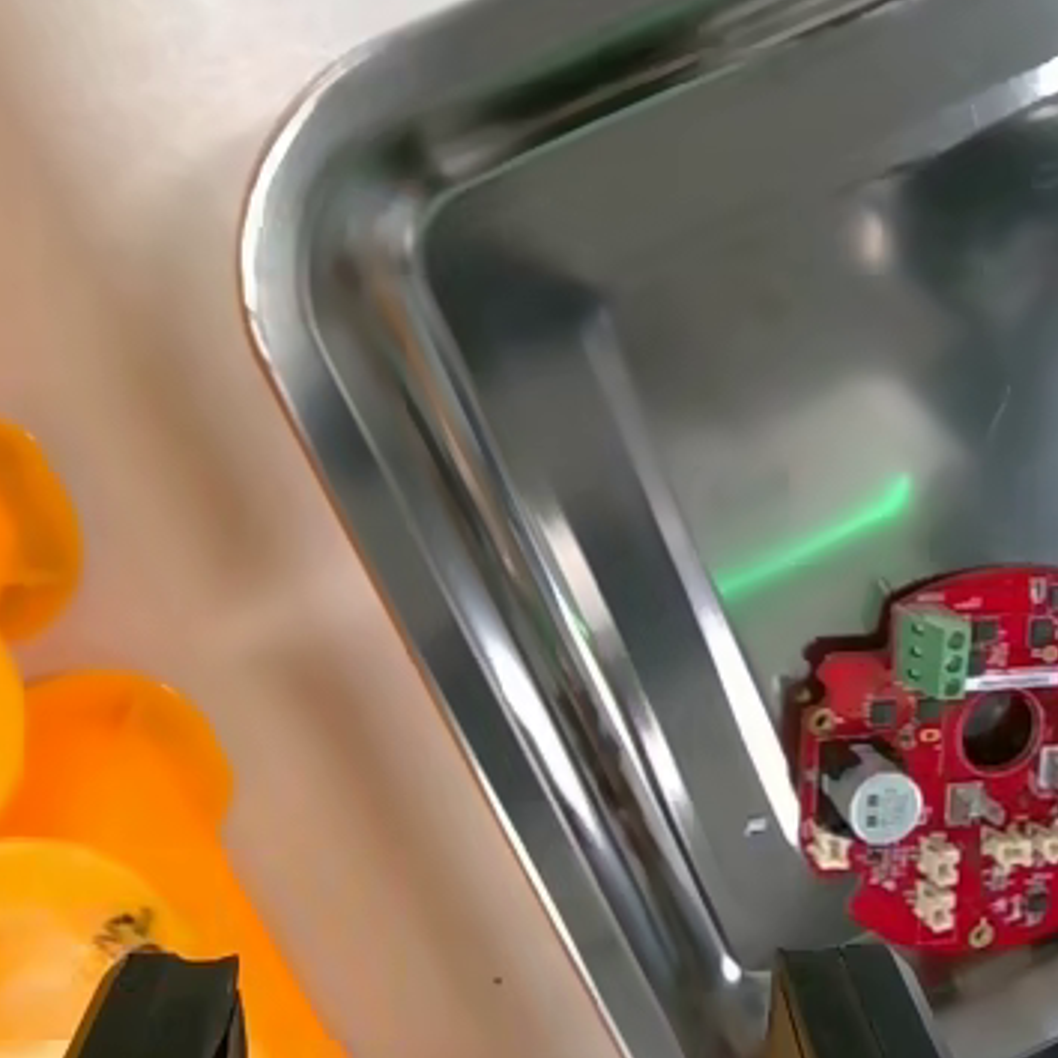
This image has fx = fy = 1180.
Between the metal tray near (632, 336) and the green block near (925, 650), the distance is eighty-nine millimetres.
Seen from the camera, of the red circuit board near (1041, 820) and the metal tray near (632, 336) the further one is the red circuit board.
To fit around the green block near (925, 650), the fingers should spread fifteen millimetres.
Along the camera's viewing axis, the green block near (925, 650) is two hundred forty-one millimetres out.
